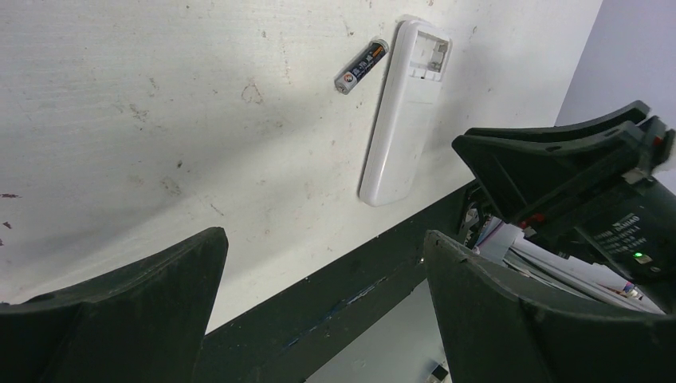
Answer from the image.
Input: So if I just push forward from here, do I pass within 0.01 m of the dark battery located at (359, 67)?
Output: No
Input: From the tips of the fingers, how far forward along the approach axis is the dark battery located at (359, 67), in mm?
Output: 110
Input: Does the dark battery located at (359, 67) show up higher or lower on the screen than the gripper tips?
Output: Higher
